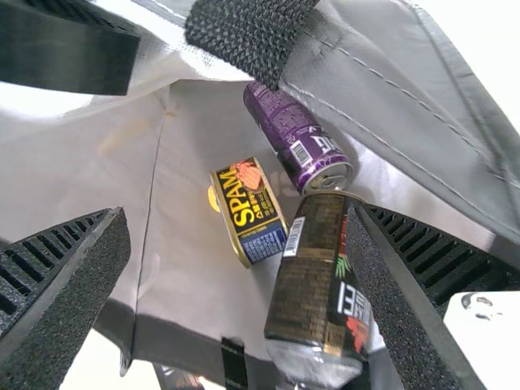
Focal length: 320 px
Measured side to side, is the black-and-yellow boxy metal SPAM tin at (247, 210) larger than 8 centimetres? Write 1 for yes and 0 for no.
0

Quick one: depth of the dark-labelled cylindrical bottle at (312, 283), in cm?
22.2 centimetres

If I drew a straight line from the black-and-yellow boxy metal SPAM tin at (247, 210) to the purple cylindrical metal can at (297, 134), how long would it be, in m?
0.087 metres

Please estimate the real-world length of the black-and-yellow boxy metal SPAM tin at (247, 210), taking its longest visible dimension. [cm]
9.5 centimetres

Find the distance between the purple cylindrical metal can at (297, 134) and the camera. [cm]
30.1 centimetres

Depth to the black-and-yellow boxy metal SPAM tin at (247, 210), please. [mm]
281 millimetres

